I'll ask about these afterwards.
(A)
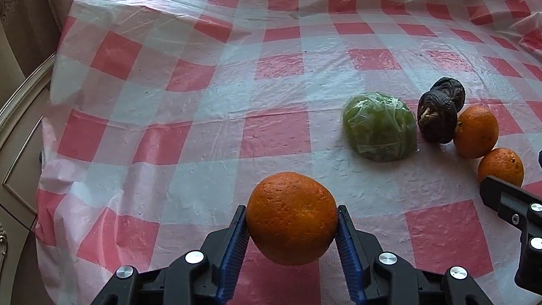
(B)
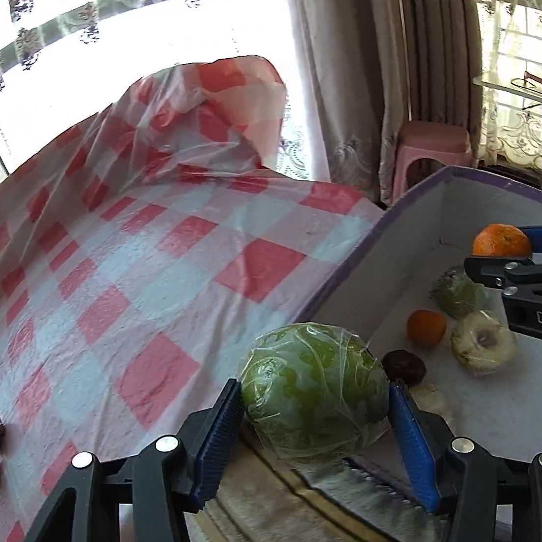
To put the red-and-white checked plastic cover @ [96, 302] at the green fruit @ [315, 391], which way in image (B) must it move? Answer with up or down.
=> Down
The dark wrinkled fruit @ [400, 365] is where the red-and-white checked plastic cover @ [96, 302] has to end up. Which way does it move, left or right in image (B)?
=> Right
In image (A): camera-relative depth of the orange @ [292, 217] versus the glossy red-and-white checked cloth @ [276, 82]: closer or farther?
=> Closer
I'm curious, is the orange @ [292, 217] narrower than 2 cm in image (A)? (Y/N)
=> N
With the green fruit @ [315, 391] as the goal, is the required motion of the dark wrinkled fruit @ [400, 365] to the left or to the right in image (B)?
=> Left
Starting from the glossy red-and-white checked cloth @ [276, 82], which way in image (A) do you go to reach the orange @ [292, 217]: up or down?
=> Down
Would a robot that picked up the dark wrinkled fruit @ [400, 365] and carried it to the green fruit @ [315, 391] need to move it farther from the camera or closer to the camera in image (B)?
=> Closer
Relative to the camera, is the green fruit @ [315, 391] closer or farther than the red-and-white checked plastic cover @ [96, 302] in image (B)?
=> Closer
